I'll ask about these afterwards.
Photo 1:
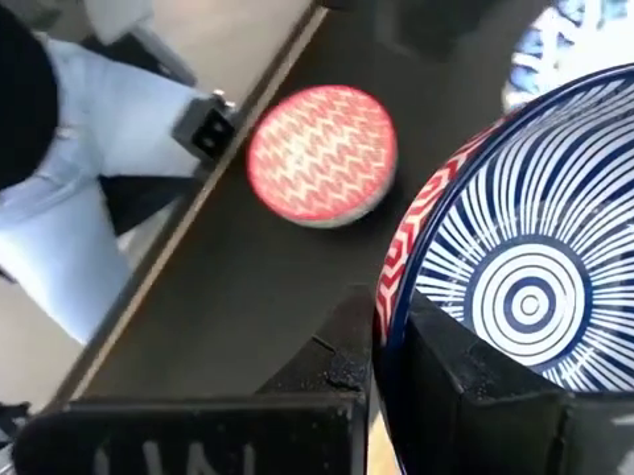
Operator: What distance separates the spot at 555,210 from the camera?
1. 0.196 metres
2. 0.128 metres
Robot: 2
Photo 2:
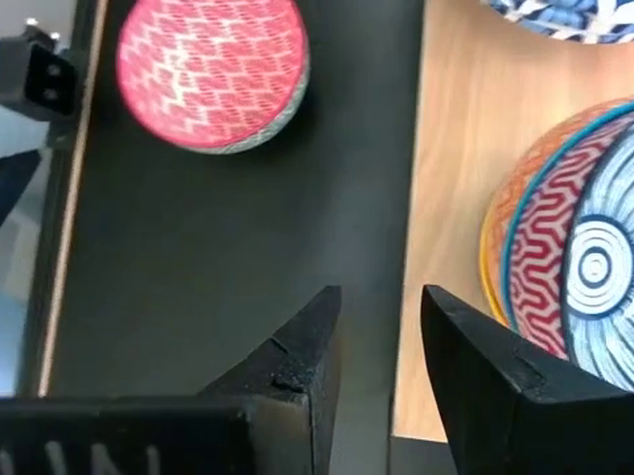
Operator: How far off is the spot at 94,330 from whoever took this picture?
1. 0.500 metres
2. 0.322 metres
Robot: 2
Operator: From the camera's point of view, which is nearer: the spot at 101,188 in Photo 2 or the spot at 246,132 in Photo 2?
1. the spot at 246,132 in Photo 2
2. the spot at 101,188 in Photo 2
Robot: 1
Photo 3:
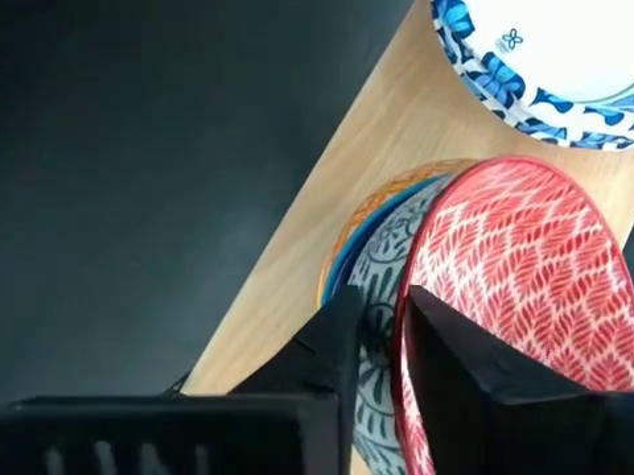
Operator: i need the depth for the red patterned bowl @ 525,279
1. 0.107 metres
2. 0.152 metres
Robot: 2
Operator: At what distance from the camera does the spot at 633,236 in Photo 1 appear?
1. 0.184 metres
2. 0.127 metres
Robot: 2
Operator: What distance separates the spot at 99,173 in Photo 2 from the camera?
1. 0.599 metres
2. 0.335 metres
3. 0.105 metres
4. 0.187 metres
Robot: 2
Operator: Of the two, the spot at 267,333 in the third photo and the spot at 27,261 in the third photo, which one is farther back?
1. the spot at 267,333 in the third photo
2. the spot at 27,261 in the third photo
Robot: 2
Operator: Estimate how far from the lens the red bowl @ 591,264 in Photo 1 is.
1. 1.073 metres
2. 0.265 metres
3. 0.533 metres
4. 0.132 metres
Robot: 4
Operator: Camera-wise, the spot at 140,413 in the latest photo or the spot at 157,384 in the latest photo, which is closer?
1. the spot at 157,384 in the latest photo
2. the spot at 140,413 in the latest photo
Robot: 2
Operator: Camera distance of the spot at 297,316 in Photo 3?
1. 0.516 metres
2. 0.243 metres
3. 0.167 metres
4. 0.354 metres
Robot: 2
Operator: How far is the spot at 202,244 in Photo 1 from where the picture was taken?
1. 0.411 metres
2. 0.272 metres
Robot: 1
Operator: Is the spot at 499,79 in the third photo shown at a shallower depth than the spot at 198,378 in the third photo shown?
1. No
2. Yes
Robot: 2
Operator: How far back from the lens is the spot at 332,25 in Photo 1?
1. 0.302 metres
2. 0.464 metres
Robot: 2
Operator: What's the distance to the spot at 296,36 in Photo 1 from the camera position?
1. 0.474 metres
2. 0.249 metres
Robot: 1
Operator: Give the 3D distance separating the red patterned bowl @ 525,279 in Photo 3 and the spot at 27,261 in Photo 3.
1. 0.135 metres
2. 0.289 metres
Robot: 2
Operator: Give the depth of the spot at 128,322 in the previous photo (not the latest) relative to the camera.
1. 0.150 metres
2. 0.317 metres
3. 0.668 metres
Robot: 2
